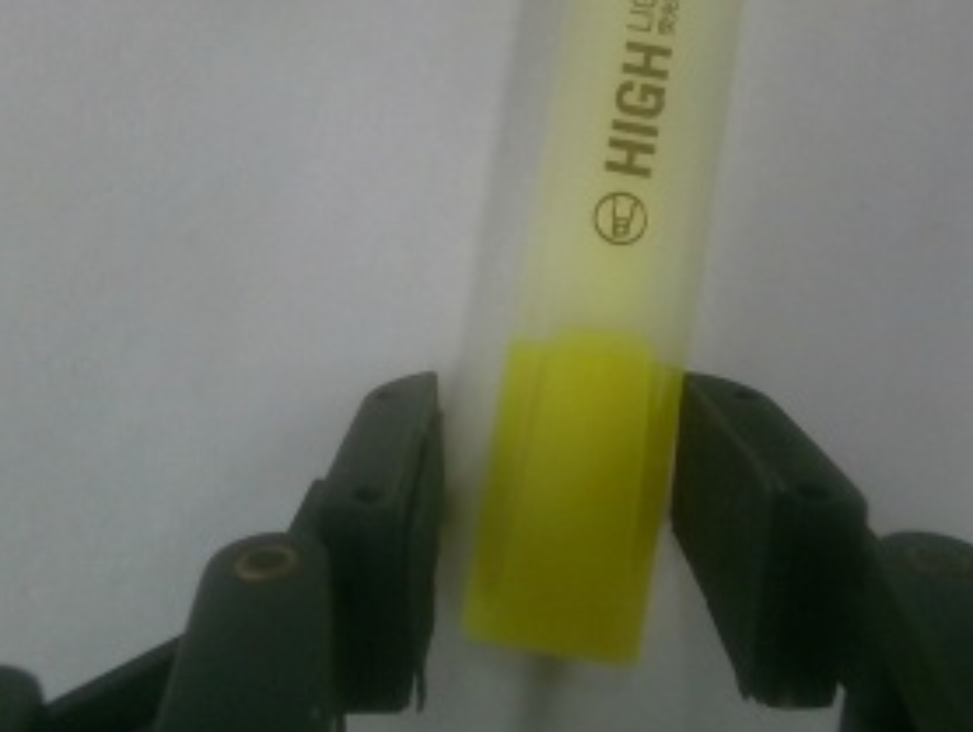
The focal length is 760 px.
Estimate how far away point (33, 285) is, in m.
0.113
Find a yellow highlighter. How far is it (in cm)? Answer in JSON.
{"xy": [593, 380], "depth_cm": 8.9}
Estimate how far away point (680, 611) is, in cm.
11.2
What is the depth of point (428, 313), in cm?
11.5
